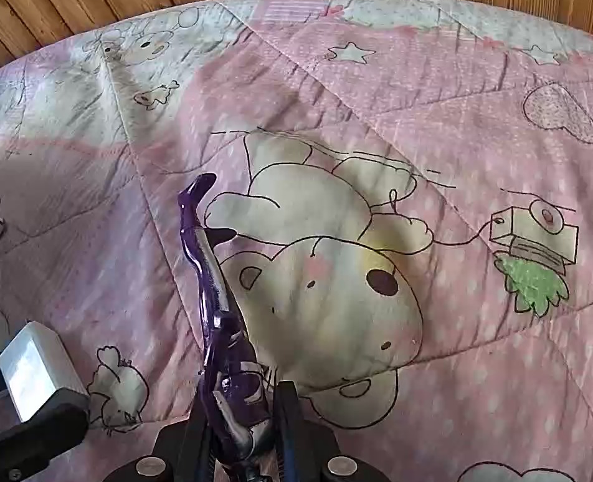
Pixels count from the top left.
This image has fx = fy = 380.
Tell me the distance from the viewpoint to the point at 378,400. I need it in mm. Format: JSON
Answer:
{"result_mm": 112}
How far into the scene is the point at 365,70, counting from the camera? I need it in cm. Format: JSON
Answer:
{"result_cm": 20.4}
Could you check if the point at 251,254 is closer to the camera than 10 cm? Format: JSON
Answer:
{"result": false}
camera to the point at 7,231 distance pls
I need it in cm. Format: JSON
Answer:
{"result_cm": 20.9}
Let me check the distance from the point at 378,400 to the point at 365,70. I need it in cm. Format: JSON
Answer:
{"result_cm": 17.4}
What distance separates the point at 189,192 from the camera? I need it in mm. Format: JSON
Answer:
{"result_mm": 132}
